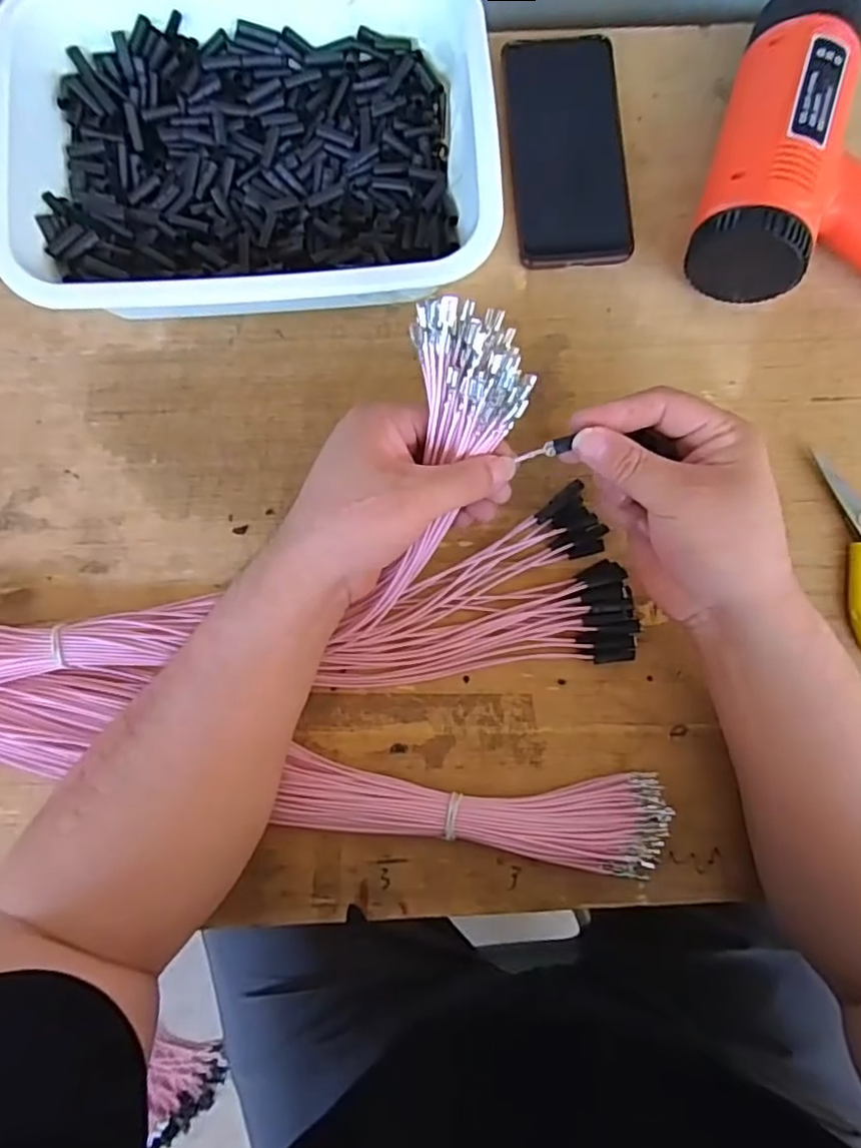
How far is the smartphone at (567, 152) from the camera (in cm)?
43.0
